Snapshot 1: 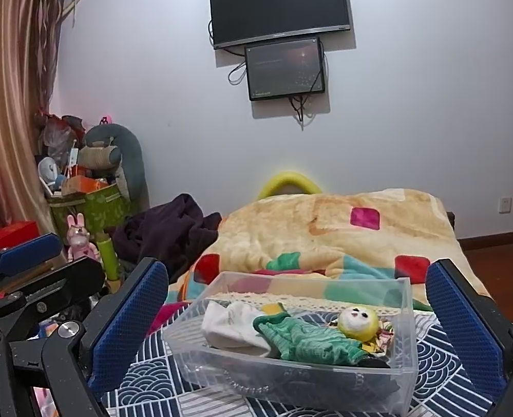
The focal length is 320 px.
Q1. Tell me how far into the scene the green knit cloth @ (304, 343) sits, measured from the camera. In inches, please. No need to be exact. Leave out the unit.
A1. 10

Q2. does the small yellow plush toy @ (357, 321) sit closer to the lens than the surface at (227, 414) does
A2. no

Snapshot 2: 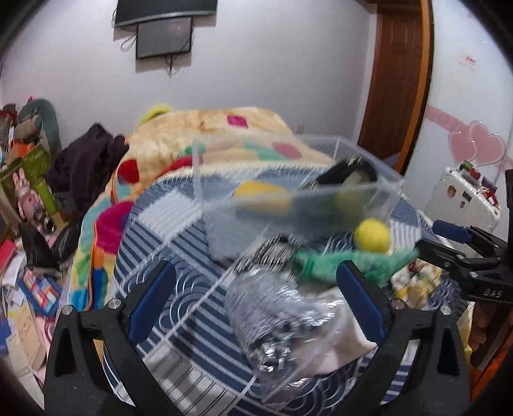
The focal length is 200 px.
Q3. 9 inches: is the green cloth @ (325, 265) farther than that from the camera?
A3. no

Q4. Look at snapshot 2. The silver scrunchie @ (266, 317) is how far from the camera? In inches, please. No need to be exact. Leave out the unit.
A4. 4

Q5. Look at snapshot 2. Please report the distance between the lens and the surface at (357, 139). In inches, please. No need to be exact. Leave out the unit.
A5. 82

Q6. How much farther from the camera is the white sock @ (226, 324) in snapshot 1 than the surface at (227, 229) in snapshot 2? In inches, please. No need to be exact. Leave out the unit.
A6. 6

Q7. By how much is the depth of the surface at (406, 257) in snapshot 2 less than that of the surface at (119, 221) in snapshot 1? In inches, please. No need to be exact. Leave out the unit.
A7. 64

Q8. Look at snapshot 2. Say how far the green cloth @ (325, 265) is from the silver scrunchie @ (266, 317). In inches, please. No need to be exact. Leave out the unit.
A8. 2

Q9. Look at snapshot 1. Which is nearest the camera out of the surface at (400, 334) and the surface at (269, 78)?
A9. surface at (400, 334)

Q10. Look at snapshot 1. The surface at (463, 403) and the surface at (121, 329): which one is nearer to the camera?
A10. surface at (121, 329)

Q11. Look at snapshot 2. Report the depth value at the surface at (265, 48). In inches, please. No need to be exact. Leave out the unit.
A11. 47

